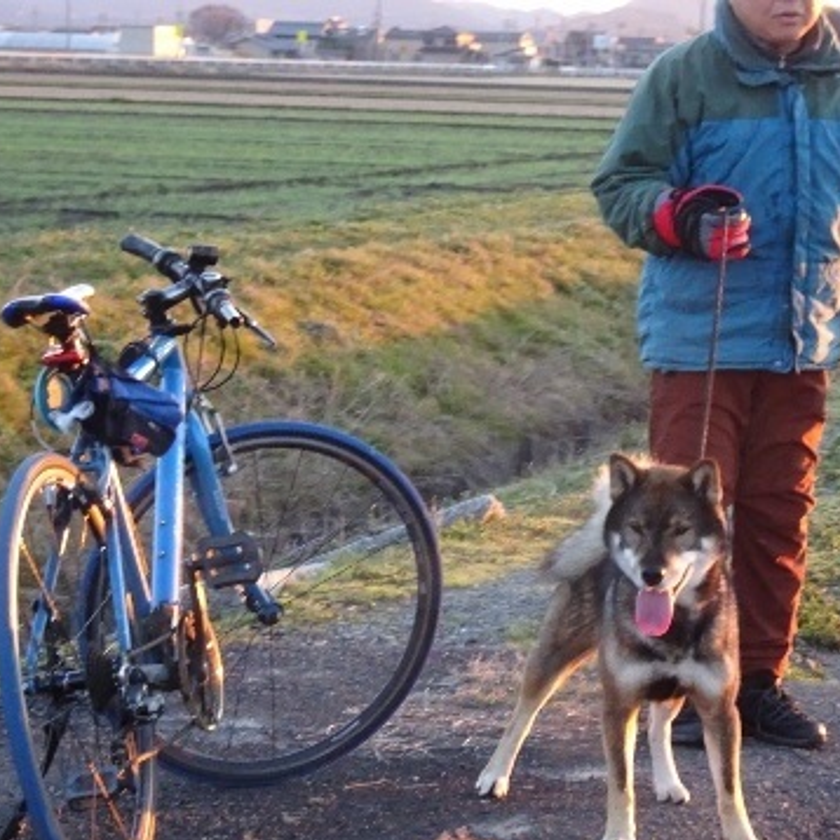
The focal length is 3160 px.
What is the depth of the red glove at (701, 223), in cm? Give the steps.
Endpoints: (650, 221), (751, 221)
Real size ≈ 18.7 cm
Size in pixels = 751 - 650 = 101 px
Distance = focal length * real size / size in pixels = 3160 * 18.7 / 101 = 585.1 cm
